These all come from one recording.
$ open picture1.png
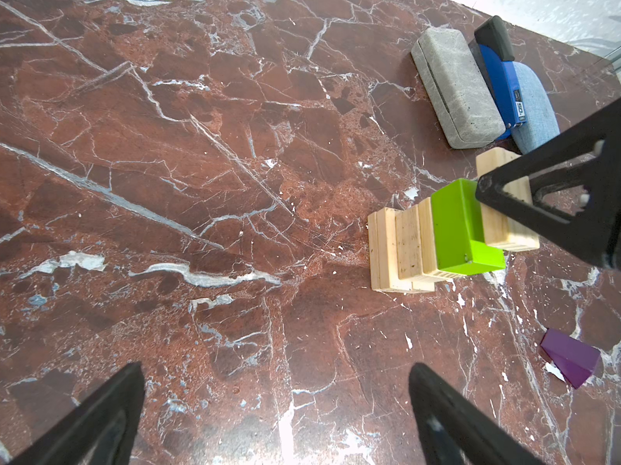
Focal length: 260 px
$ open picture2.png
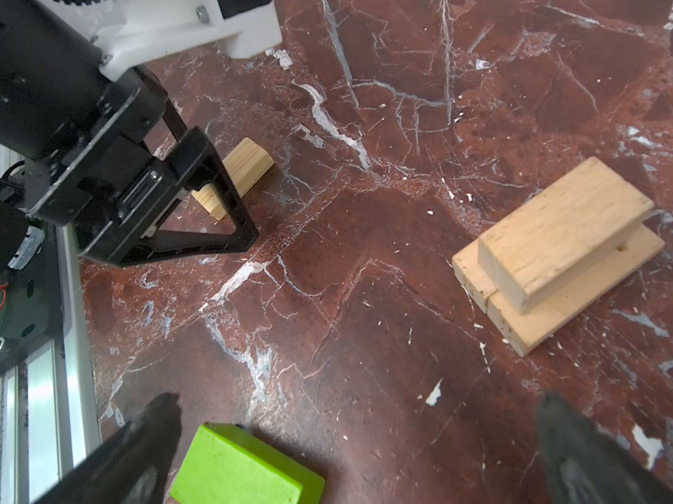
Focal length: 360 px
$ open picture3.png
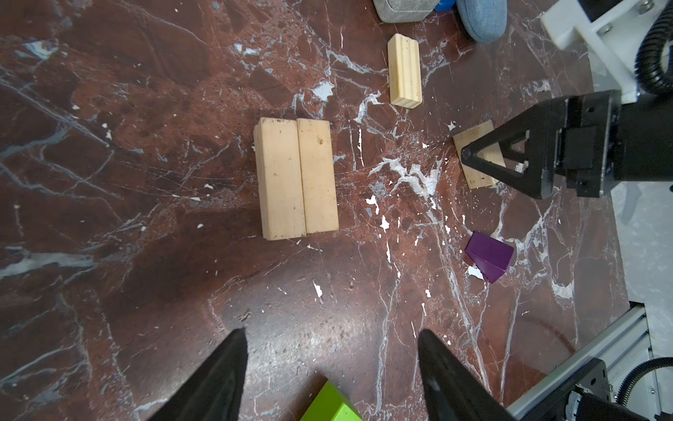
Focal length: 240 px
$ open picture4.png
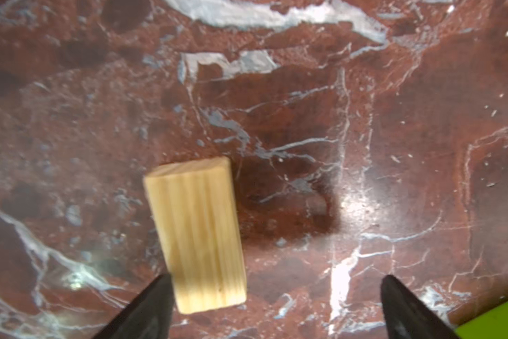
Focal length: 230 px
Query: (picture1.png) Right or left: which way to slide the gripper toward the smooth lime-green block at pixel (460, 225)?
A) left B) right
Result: B) right
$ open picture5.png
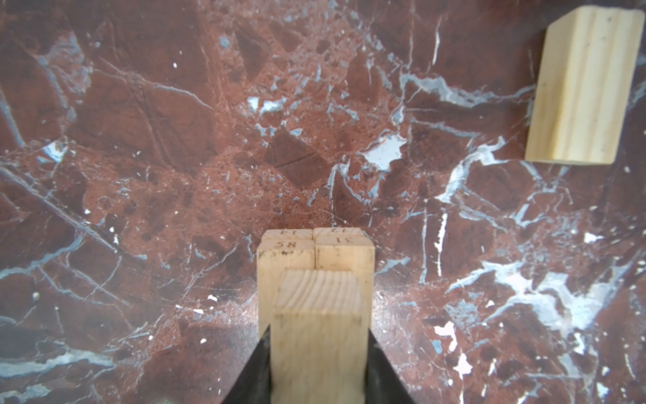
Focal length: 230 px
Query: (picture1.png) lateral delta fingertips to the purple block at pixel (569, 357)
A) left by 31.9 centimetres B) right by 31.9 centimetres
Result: B) right by 31.9 centimetres
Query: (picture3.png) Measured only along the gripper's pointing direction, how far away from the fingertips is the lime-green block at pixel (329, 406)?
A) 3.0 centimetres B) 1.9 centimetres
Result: A) 3.0 centimetres
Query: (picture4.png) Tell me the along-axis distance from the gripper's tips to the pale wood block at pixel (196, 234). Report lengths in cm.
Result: 0.7 centimetres
